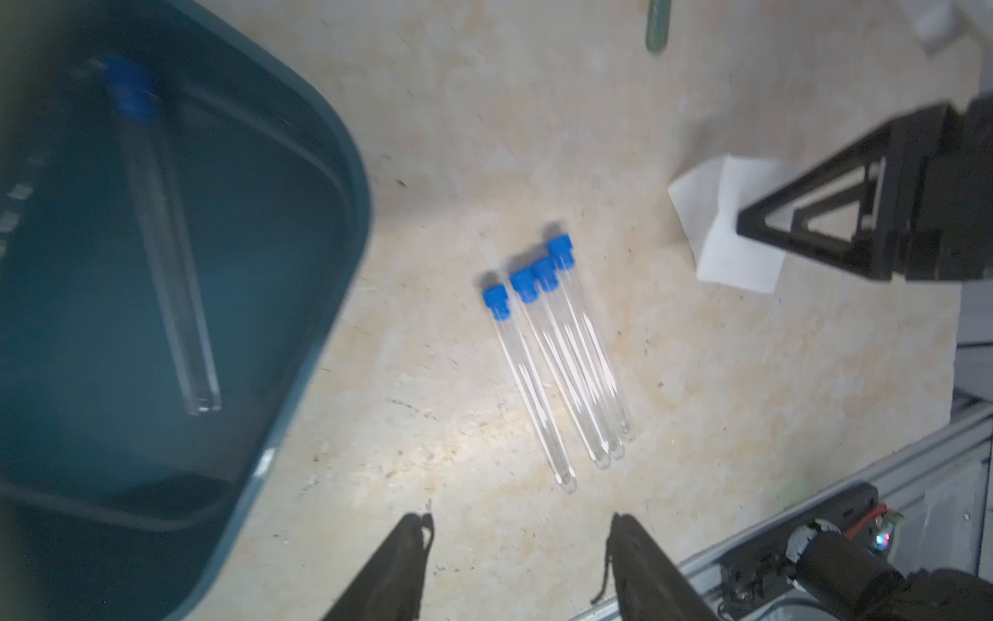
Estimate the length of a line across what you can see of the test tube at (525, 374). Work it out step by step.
Actual size ≈ 16.3 cm
Edge pixels: (491, 287), (571, 492)
Size in the image = √((571 − 491)² + (492 − 287)²) = 220 px
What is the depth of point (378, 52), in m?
0.192
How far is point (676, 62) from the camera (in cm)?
24.2
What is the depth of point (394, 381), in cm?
22.2
